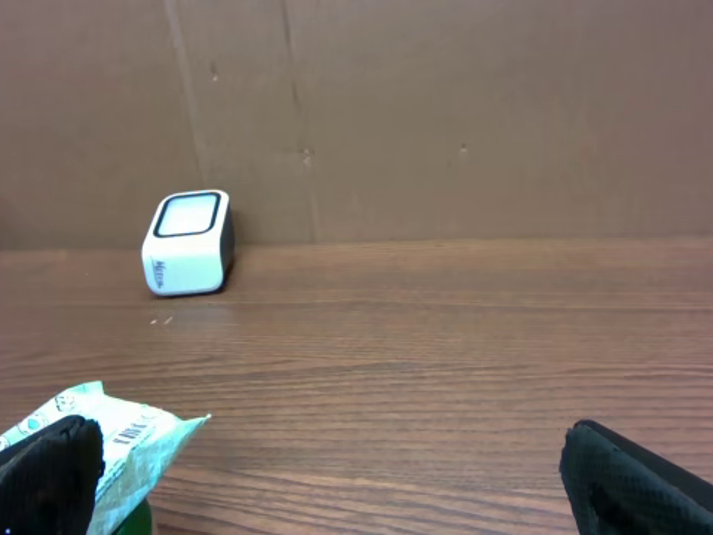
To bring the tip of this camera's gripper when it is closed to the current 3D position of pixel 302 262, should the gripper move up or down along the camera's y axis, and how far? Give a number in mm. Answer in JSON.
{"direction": "up", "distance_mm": 41}

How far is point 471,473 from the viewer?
0.304 m

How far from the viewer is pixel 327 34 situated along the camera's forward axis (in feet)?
1.765

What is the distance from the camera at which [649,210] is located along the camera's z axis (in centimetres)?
56.7

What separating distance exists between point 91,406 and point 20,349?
32.1 cm

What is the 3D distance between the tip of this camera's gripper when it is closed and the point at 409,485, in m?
0.230

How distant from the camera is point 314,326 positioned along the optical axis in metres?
0.469

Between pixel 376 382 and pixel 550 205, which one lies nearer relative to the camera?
pixel 376 382

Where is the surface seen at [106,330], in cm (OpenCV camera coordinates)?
(-26.3, 6.6, 49.2)

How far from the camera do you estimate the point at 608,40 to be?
1.637ft

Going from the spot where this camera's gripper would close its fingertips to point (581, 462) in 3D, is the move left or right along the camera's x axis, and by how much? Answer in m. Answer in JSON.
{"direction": "right", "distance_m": 0.046}

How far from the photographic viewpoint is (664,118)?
0.522 metres

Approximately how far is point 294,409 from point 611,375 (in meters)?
0.242

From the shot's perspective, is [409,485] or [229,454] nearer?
[409,485]

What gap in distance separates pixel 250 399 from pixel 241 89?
383mm

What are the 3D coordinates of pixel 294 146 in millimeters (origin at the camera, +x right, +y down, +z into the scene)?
(-78, -152, 601)

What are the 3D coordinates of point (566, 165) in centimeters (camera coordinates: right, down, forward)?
(24.0, -11.6, 56.0)

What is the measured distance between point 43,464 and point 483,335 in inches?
15.48

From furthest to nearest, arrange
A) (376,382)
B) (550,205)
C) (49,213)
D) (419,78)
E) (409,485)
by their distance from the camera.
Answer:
(49,213) > (550,205) > (419,78) > (376,382) > (409,485)

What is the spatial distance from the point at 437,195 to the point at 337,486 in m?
0.392

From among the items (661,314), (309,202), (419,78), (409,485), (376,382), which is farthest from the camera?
(309,202)

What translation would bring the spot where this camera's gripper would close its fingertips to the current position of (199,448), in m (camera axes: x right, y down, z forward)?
(-0.107, 0.094, 0.242)

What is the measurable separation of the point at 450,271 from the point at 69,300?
0.452m

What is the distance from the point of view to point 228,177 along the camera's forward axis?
2.082ft

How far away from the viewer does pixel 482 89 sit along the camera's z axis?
53.9 cm

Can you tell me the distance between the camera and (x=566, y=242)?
587 millimetres
